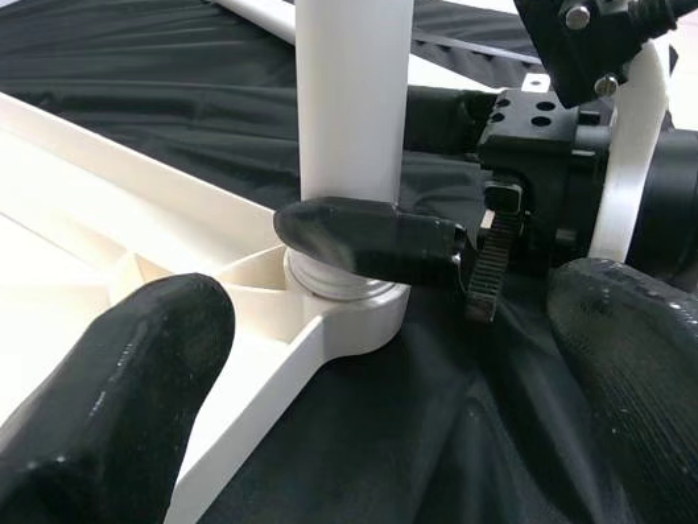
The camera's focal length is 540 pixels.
> How far into the scene is the spot at x=672, y=242, counting from the camera? Give it in cm. A rough figure will do.
16
> How far into the scene is the spot at x=110, y=53, counting from the camera? Give it in cm. A rough figure will do.
41
> How far into the scene is the spot at x=176, y=357, counting from the camera? Give it in cm. A rough figure will do.
8
> How far into the scene is the spot at x=668, y=467, counting from the camera? Give it in cm. A rough figure will do.
7
> How far into the scene is the spot at x=385, y=279, counting from the camera? Give it in cm. A rough figure will do.
17
> How far into the scene is the spot at x=234, y=522, counting from the camera? Give it in cm. A rough figure will do.
16
> I'm wondering how far the spot at x=110, y=53 is from the spot at x=385, y=279. Give it in cm. A rough figure will do.
36
> Need depth of the spot at x=509, y=159 from the camera. Give it in cm. A rough figure will do.
16
